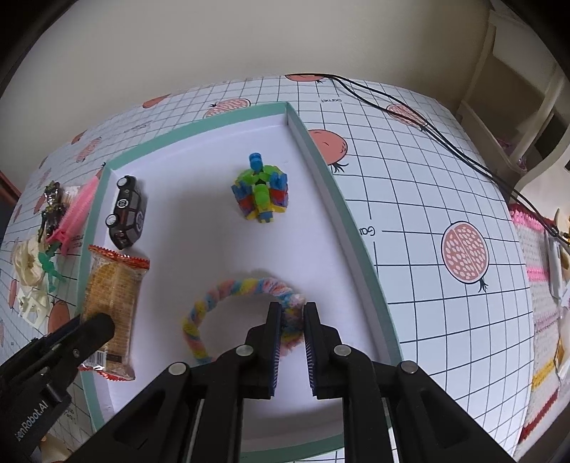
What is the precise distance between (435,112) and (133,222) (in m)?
0.44

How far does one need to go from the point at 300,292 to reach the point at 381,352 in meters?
0.07

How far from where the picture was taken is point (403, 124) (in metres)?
0.23

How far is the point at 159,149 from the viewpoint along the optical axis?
7.82 inches

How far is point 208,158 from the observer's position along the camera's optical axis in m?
0.20

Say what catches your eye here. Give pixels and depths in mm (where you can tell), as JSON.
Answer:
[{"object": "pastel twisted ring", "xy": [227, 292]}, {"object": "multicoloured block toy", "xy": [262, 194], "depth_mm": 131}, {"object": "tabletop", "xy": [427, 185], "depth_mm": 185}]

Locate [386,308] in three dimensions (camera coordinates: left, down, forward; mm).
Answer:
(-55, 32, 111)

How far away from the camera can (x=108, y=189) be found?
0.18 m

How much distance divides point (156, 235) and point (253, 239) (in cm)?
9.1

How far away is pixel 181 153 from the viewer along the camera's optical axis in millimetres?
210

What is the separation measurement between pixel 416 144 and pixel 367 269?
0.20 meters

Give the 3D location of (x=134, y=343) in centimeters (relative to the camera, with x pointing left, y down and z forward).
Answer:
(12.4, 7.4, 13.2)

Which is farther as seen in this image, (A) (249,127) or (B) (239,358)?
(A) (249,127)

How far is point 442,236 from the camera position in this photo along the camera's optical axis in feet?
0.53

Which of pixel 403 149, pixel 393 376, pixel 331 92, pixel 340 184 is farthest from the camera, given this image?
pixel 331 92

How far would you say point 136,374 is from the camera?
122mm

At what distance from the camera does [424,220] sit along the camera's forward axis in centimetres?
16.9

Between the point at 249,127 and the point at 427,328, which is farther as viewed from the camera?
the point at 249,127
